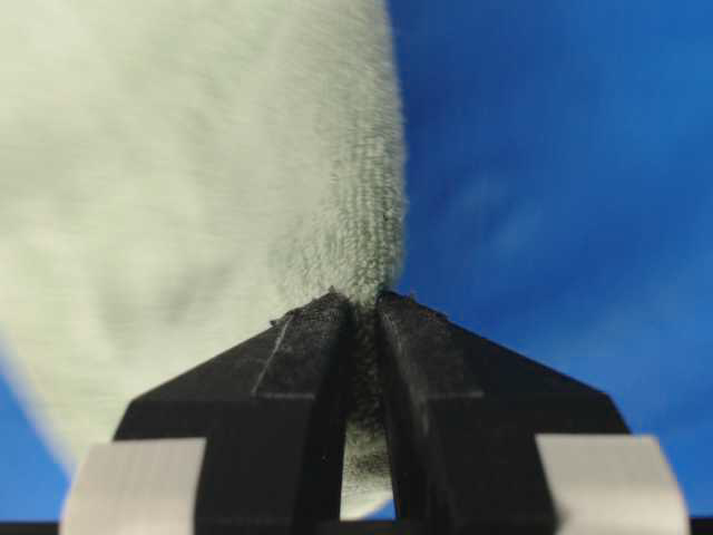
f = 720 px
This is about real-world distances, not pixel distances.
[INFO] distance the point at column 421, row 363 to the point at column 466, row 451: 0.025 m
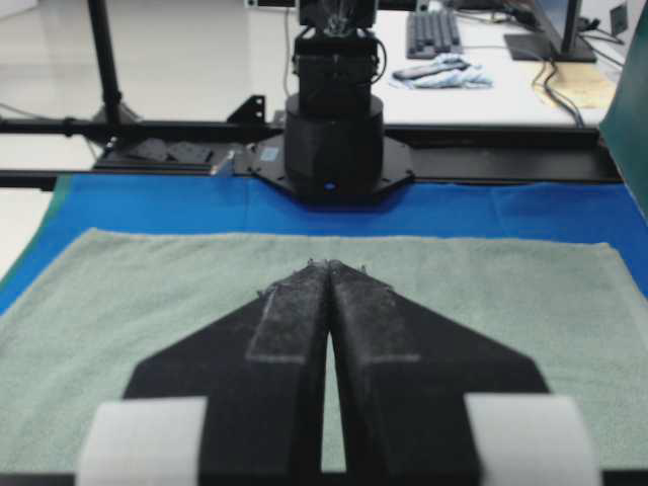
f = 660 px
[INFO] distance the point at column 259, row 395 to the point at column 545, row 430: 0.034 m
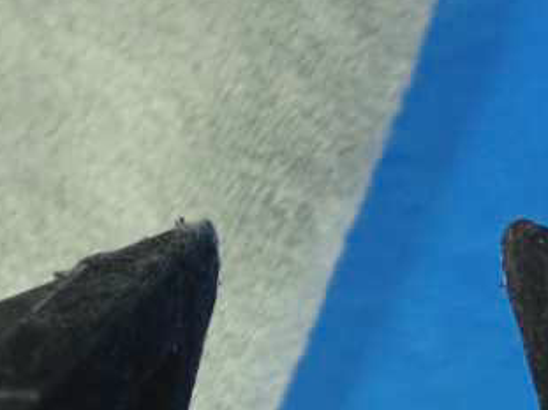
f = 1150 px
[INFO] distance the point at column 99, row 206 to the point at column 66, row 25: 0.039 m
